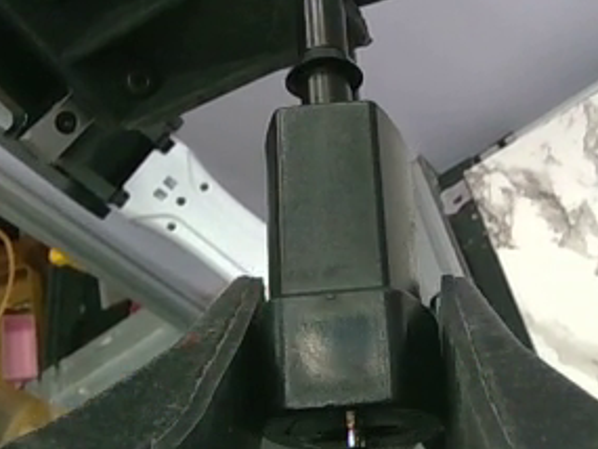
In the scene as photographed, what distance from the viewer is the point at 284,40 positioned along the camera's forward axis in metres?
0.175

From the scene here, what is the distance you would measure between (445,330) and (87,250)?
0.724 metres

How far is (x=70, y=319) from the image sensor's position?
2207mm

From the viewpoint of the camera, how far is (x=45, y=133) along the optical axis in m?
0.212

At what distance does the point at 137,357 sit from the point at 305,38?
2.772 feet

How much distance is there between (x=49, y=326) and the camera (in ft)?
7.213

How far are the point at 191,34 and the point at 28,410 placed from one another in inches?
30.42

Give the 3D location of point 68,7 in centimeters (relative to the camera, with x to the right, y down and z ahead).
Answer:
(-5.3, -5.1, 19.6)

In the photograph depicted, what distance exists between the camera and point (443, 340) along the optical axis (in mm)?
129

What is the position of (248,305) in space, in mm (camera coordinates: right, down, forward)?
(-7, 12, 128)

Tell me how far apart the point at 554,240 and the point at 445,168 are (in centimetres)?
18.8

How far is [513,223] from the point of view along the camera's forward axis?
726 mm

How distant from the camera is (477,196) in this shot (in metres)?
0.769

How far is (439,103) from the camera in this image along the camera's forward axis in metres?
0.789

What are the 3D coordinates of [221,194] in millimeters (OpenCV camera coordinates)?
(-51, -21, 564)

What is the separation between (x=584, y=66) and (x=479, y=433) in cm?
75.8

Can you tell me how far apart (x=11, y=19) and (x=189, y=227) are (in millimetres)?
367

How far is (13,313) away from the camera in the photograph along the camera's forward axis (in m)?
2.228
